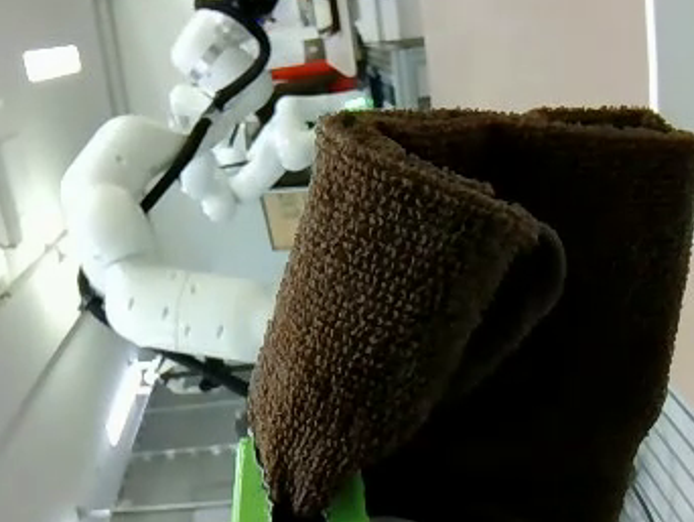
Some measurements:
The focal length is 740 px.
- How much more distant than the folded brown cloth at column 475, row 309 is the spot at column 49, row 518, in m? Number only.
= 3.41
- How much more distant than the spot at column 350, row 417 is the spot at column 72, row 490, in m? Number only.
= 3.81
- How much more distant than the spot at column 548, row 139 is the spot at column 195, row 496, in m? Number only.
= 4.40
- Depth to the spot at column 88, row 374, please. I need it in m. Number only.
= 4.48
